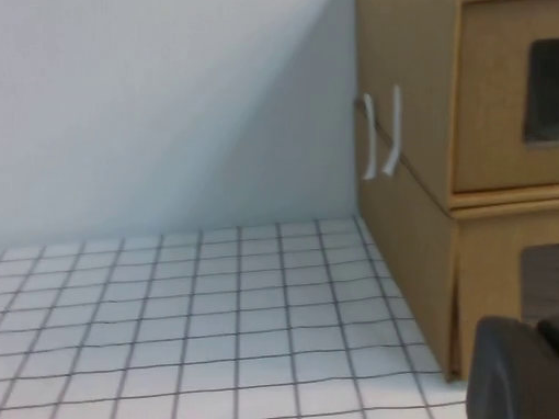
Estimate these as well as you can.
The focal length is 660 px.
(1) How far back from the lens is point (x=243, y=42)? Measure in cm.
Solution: Maybe 70.3 cm.
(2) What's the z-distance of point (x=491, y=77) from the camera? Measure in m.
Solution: I'd say 0.429 m.
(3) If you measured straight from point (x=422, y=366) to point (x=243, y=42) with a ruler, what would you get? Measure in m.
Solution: Estimated: 0.382 m.
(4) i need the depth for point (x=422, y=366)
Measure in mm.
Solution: It's about 512 mm away.
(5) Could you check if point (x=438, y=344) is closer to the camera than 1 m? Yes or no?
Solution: Yes.
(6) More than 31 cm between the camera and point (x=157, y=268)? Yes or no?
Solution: Yes.
